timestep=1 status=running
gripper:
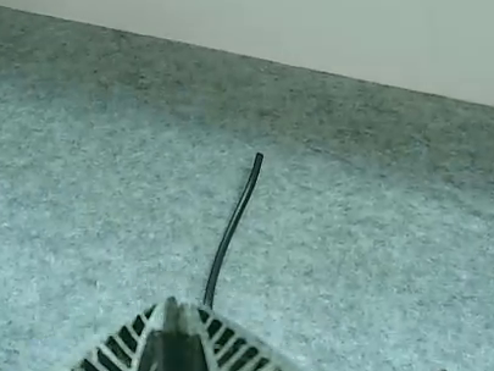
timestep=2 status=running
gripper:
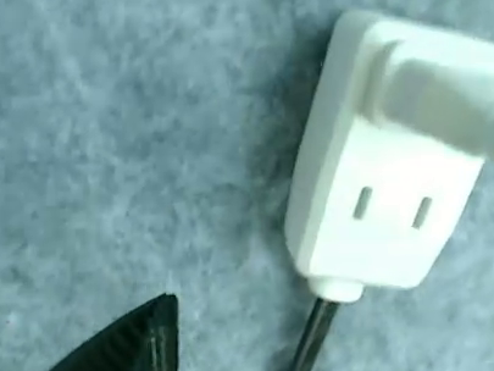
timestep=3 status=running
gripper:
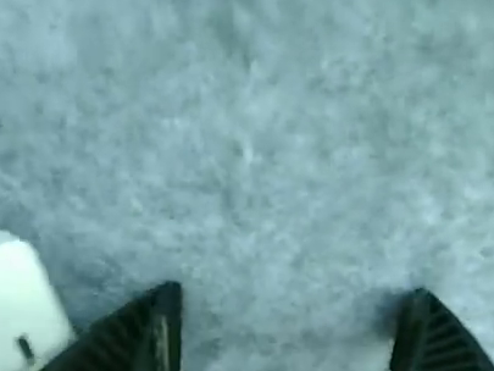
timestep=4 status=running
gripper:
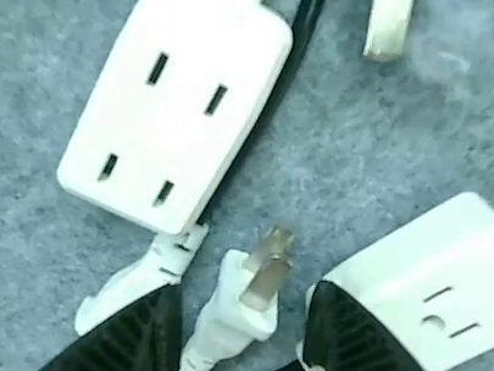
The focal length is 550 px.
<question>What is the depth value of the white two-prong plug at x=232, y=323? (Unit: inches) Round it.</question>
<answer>5 inches</answer>
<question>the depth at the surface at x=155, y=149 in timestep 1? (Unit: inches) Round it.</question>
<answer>15 inches</answer>
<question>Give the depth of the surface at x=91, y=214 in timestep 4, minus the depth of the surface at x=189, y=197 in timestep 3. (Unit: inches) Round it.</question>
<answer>1 inch</answer>
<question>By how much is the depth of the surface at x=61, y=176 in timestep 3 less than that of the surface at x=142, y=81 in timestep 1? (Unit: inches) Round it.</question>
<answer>13 inches</answer>
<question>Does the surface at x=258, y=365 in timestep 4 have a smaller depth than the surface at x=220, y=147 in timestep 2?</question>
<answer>No</answer>
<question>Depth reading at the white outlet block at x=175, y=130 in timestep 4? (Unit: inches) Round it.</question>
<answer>4 inches</answer>
